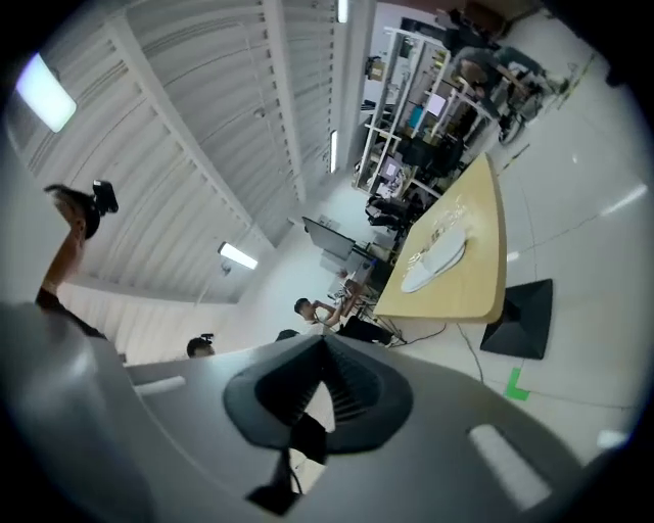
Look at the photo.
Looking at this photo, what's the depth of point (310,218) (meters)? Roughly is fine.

Approximately 3.9m

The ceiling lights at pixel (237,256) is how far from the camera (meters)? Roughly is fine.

Approximately 2.3m

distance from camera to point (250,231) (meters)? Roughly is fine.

Approximately 2.9m

